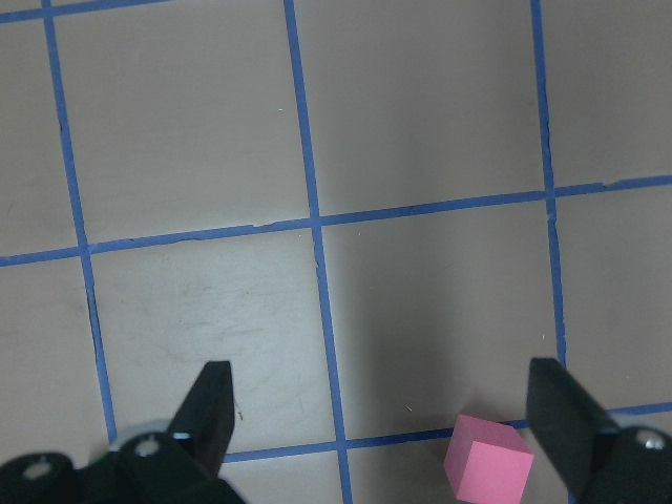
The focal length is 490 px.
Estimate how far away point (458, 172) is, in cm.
49.3
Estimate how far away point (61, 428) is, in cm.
51.3
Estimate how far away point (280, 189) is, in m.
0.49
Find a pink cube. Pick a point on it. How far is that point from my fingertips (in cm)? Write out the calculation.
Where the fingertips would meet: at (379, 369), depth ≈ 15.9 cm
Pink cube: at (488, 457), depth ≈ 45.3 cm
Ahead = object depth - fingertip depth = 45.3 - 15.9 = 29.4 cm
Right of the fingertips ≈ 12.2 cm
Down from the fingertips ≈ 15.3 cm
Total distance = √(ahead² + right² + down²) = √(29.4² + 12.2² + 15.3²) = 35.3 cm
